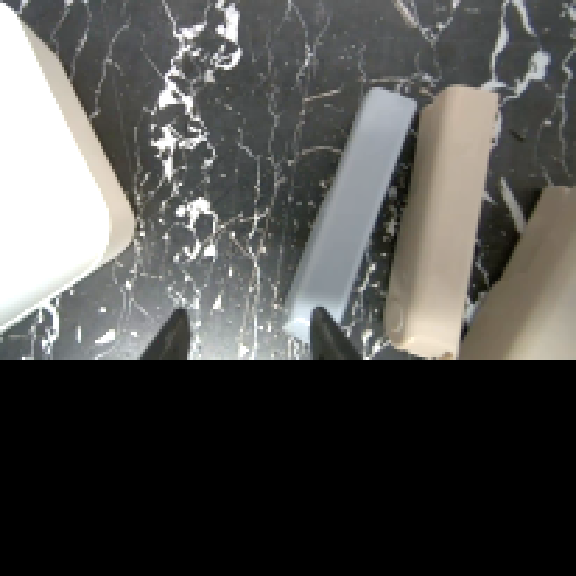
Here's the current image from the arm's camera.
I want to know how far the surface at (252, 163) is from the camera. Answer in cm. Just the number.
17.7

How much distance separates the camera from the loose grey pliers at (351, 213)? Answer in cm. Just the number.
14.4

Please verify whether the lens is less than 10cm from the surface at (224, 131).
no

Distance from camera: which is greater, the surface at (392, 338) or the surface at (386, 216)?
surface at (386, 216)

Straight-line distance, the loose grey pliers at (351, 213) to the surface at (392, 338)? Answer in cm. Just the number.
7.4

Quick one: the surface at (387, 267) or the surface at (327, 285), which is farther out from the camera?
surface at (387, 267)

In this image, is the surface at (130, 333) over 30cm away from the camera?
no

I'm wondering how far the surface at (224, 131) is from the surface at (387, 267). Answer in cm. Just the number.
14.1

